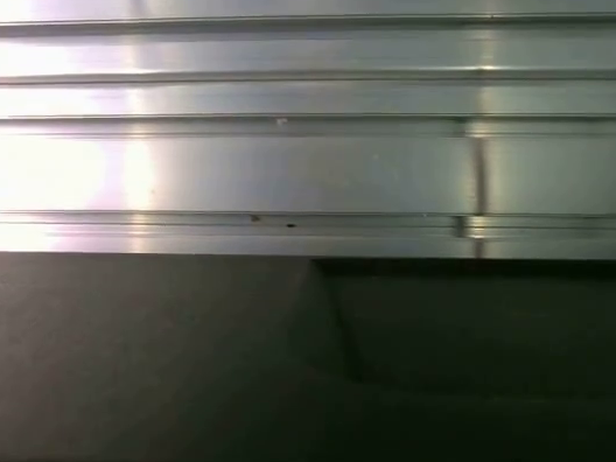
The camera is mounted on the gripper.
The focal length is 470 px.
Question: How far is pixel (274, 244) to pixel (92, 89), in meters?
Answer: 0.105 m.

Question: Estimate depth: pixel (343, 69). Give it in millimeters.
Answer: 194 mm.

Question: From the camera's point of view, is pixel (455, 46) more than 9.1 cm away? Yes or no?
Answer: Yes.

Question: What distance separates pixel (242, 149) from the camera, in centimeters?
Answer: 20.0 cm.

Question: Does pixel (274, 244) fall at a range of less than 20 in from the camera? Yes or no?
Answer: Yes.

